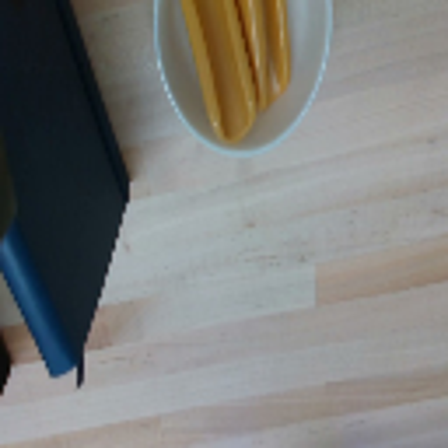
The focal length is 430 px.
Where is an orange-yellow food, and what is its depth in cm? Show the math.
Pixel: (218, 40)
Opposite edges: (201, 73), (245, 63)
Span in pixels = sqrt((245 - 201)^2 + (73 - 63)^2) = 45 px
Physical span: about 2.9 cm
Depth = focal length * physical span / span in pixels = 430 * 2.9 / 45 = 27.7 cm
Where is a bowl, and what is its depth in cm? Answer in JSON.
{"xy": [309, 22], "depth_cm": 29.9}
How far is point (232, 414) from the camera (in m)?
0.451
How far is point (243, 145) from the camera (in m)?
0.293
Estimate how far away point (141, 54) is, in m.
0.315
